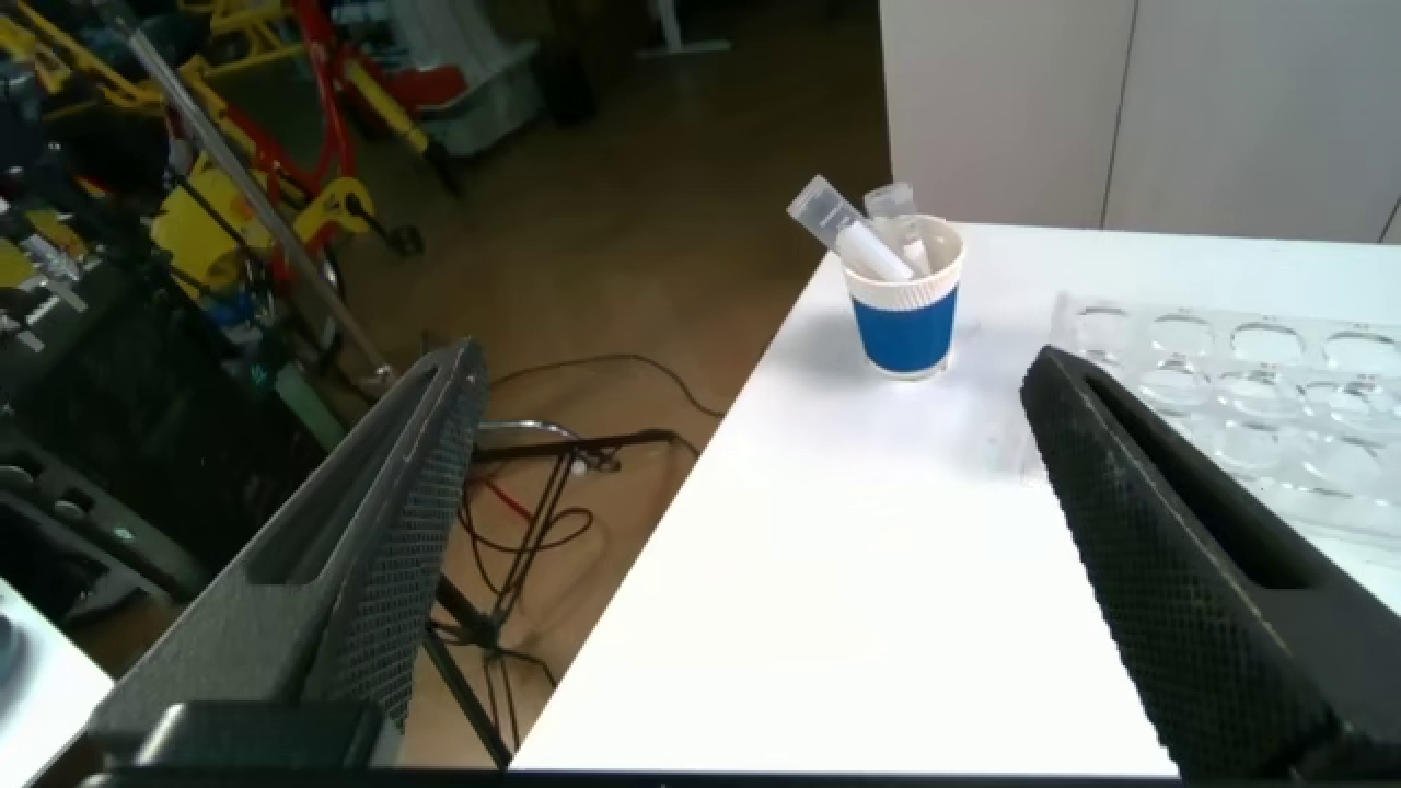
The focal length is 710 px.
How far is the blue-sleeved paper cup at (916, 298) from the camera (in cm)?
44.0
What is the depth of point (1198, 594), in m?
0.077
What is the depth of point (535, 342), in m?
2.067
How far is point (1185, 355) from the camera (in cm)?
36.5
